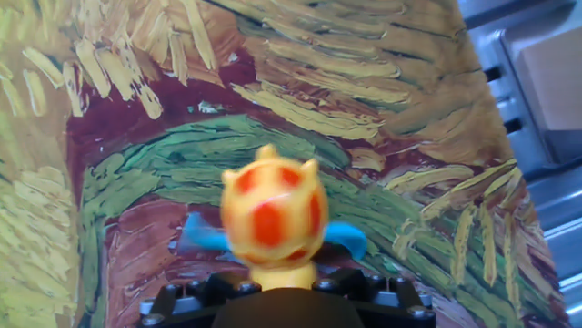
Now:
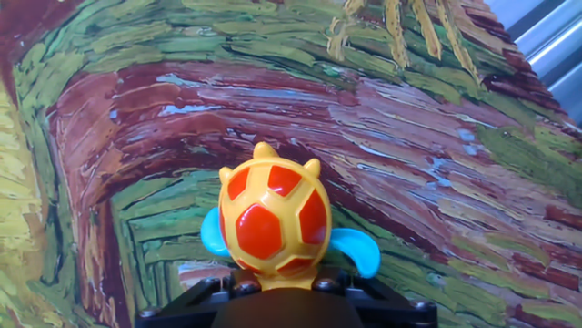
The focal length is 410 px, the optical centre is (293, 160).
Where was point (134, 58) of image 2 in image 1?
[208, 198]
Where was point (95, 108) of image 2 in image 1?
[156, 234]
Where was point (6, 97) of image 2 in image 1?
[70, 196]
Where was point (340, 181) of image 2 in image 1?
out of view
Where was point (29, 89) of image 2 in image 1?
[95, 195]
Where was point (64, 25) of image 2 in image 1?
[149, 143]
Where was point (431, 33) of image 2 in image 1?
[492, 260]
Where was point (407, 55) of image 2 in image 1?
[464, 274]
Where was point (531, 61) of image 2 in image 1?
[569, 311]
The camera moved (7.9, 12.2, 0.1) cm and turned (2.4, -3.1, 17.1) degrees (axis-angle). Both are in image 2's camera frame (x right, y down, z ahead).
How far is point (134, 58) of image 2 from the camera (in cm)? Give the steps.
Match in image 1: (208, 198)
Lens distortion: small
With the camera's turn undone = (208, 198) rotated by (-2.4, 3.1, -17.1) degrees = (248, 235)
Parallax in y = 235 - 58 = 177 px
Pixels from centre = 235 - 160 = 75 px
Depth = (focal length * move down - pixels from centre * move ahead) / parallax = (410 * 12.2 - 75 * 0.1) / 177 = (5002 - 7.5) / 177 = 4994.5 / 177 = 28.2 cm
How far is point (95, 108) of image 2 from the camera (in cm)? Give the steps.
Match in image 1: (156, 234)
Lens distortion: small
With the camera's turn undone = (156, 234) rotated by (-2.4, 3.1, -17.1) degrees = (209, 284)
Parallax in y = 284 - 108 = 176 px
Pixels from centre = 284 - 160 = 124 px
Depth = (focal length * move down - pixels from centre * move ahead) / parallax = (410 * 12.2 - 124 * 0.1) / 176 = (5002 - 12.4) / 176 = 4989.6 / 176 = 28.4 cm
